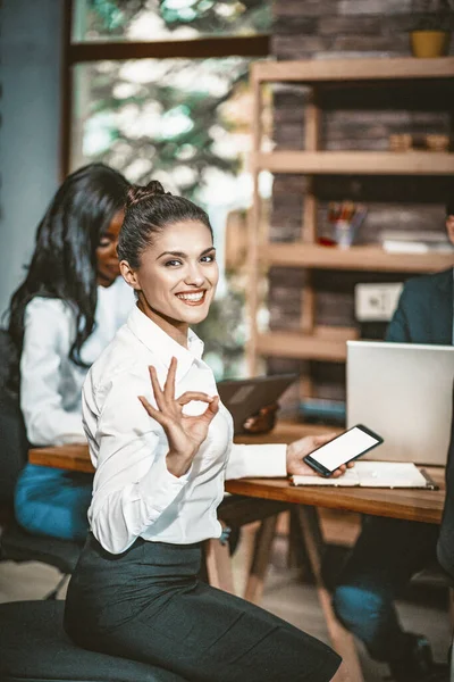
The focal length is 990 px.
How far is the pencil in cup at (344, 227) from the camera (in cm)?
437.9
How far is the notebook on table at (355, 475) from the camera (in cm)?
235.9
